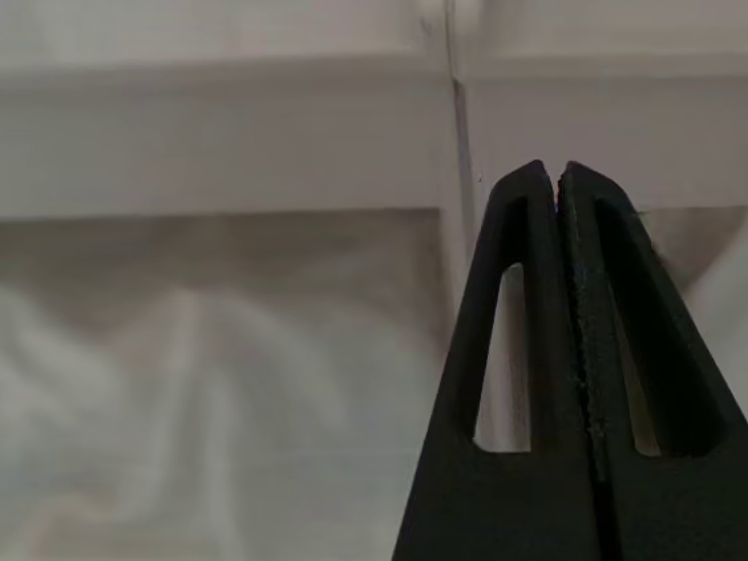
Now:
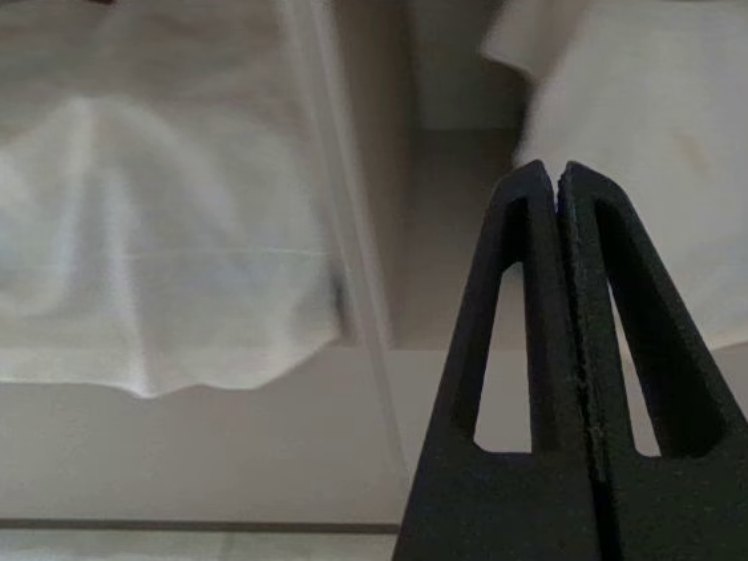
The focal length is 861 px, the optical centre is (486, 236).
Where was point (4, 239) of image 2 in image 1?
[89, 440]
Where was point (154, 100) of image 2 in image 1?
[262, 292]
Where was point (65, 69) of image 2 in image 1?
[163, 256]
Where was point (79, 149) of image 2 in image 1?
[179, 346]
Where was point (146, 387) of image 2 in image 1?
out of view
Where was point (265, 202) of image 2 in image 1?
[377, 399]
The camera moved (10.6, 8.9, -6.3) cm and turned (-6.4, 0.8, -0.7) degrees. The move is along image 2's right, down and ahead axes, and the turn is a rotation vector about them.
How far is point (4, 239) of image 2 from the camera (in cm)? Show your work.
Match in image 1: (89, 440)
Lens distortion: small
Without the rotation = (89, 440) rotated by (6.4, -0.8, 0.7) degrees = (80, 337)
Disparity in y = 337 - 239 = 98 px
Pixels from centre = 337 - 236 = 101 px
Depth = (focal length · move down - pixels from centre · move ahead) / disparity = (861 · 8.9 - 101 · (-6.3)) / 98 = (7662.9 - (-636.3)) / 98 = 8299.2 / 98 = 84.7 cm
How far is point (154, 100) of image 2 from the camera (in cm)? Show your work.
Match in image 1: (262, 292)
Lens distortion: small
Without the rotation = (262, 292) rotated by (6.4, -0.8, 0.7) degrees = (249, 193)
Disparity in x = 249 - 154 = 95 px
Pixels from centre = 249 - 486 = -237 px
Depth = (focal length · move right - pixels from centre · move ahead) / disparity = (861 · 10.6 - (-237) · (-6.3)) / 95 = (9126.6 - 1493.1) / 95 = 7633.5 / 95 = 80.4 cm
